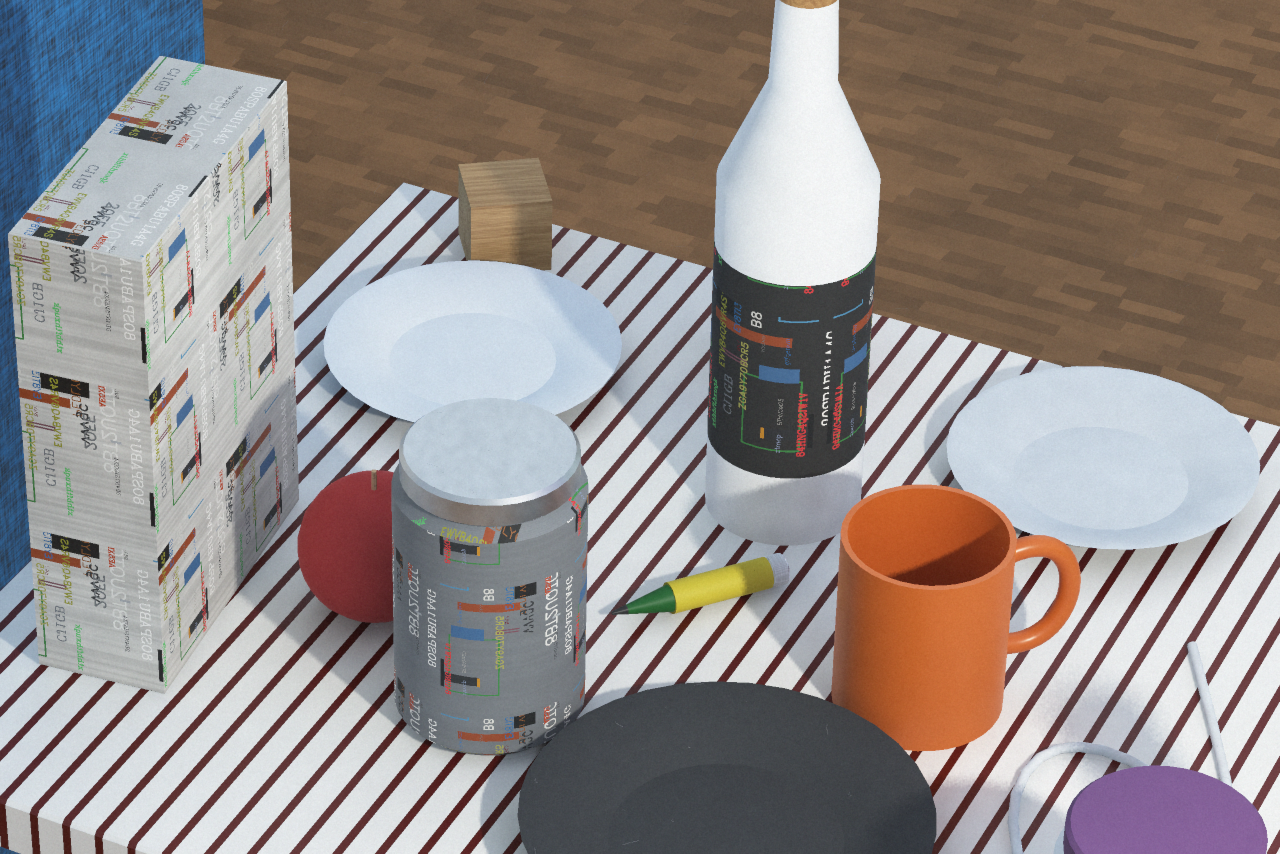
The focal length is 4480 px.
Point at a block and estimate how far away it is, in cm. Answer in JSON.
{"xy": [505, 213], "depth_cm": 231.9}
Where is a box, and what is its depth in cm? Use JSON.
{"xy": [157, 370], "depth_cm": 195.7}
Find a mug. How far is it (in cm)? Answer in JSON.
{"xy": [934, 612], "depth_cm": 198.3}
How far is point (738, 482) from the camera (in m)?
2.141
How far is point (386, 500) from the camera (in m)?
2.065
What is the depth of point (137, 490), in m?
1.986
